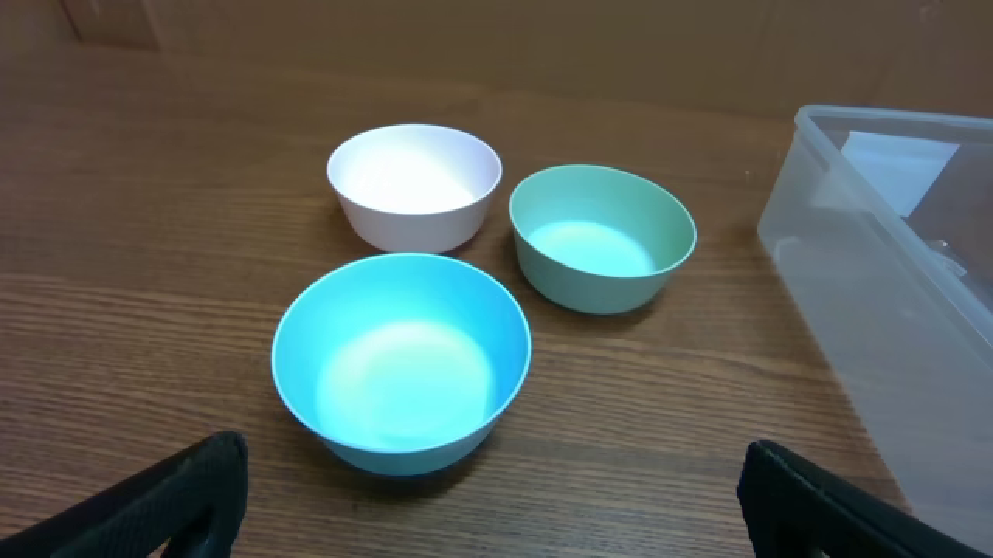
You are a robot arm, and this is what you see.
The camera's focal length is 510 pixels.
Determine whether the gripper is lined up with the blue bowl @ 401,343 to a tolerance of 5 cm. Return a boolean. False
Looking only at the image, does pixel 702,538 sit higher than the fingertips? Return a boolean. False.
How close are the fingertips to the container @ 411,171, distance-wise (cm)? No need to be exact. Looks like 33 cm.
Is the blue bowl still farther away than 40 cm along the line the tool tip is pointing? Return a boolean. False
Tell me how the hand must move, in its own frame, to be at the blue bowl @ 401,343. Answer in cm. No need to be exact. The gripper should go 6 cm left, 9 cm down and 17 cm forward.
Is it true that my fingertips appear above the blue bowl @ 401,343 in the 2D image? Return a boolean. False.
